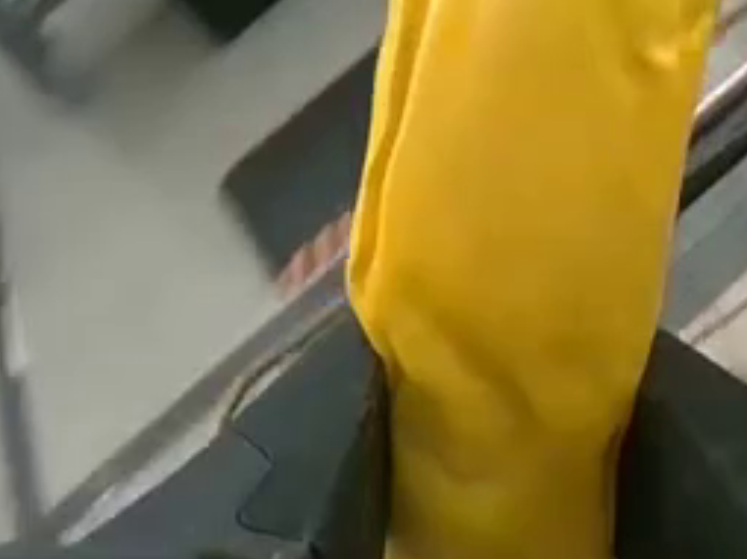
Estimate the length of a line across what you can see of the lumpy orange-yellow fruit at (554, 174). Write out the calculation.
True span ≈ 2.7 cm
Edge pixels: (372, 152), (675, 190)
Span in pixels = √((675 - 372)² + (190 - 152)²) = 305 px
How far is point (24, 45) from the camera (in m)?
2.676
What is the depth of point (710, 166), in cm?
37.7
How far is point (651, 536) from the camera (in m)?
0.082
